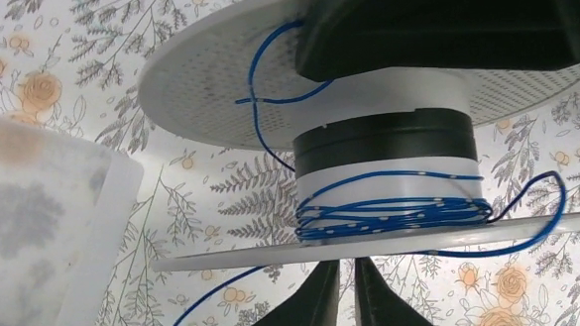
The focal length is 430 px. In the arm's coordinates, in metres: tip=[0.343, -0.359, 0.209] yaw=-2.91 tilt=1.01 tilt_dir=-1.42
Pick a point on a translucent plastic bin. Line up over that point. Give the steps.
Translucent plastic bin: at (34, 191)
Spot straight below the gripper: (346, 260)
Error right in the image ≈ -0.216 m
Error up in the image ≈ 0.051 m
Image right, in the arm's axes = (cos(yaw), sin(yaw)) = (cos(-2.91), sin(-2.91)) = (-0.973, -0.230)
Image up, in the arm's axes = (-sin(yaw), cos(yaw)) = (0.230, -0.973)
Move = error right × image right + error up × image up = -0.216 × (-0.973, -0.230) + 0.051 × (0.230, -0.973) = (0.222, 0.000) m
Goal = tip + move = (0.343, -0.359) + (0.222, 0.000) = (0.565, -0.359) m
Distance to move = √(0.222² + 0.000²) = 0.222 m
Lined up before the move (within 0.02 m)? 0.222 ≥ 0.02, so no
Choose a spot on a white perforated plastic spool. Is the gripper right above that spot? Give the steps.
White perforated plastic spool: at (191, 87)
Spot straight below the gripper: (346, 260)
Error right in the image ≈ -0.055 m
Error up in the image ≈ 0.059 m
Image right, in the arm's axes = (cos(yaw), sin(yaw)) = (cos(-2.91), sin(-2.91)) = (-0.973, -0.230)
Image up, in the arm's axes = (-sin(yaw), cos(yaw)) = (0.230, -0.973)
Move = error right × image right + error up × image up = -0.055 × (-0.973, -0.230) + 0.059 × (0.230, -0.973) = (0.067, -0.045) m
Goal = tip + move = (0.343, -0.359) + (0.067, -0.045) = (0.410, -0.404) m
Distance to move = √(0.067² + (-0.045)²) = 0.081 m
Lined up (within 0.02 m)? 0.081 ≥ 0.02, so no
